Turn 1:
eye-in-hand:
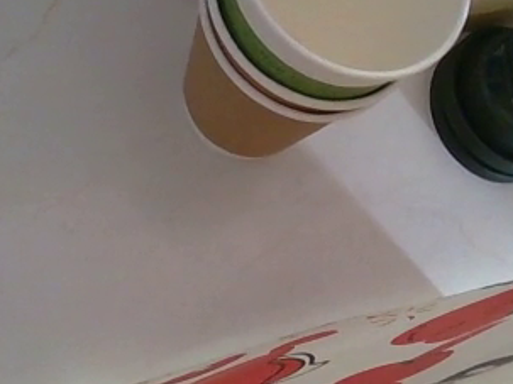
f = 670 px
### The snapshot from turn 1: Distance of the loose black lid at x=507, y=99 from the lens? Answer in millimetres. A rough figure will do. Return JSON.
{"result_mm": 368}

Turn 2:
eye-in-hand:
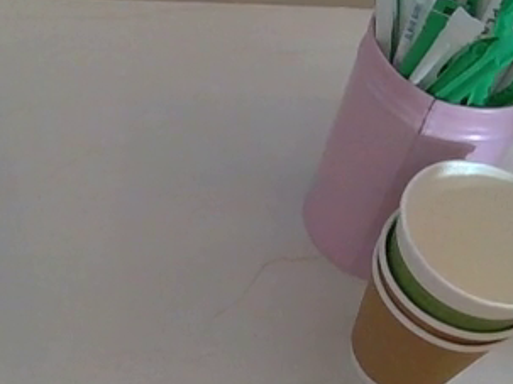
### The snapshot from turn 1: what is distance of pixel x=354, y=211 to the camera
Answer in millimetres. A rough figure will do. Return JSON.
{"result_mm": 357}

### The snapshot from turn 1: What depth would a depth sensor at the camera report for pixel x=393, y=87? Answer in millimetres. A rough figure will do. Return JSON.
{"result_mm": 256}

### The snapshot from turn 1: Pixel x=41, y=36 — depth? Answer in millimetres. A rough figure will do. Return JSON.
{"result_mm": 329}

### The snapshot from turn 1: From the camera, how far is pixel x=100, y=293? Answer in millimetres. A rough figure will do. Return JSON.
{"result_mm": 304}

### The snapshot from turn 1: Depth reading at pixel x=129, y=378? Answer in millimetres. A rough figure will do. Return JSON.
{"result_mm": 297}

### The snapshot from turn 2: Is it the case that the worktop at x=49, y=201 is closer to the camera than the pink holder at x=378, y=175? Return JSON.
{"result": false}

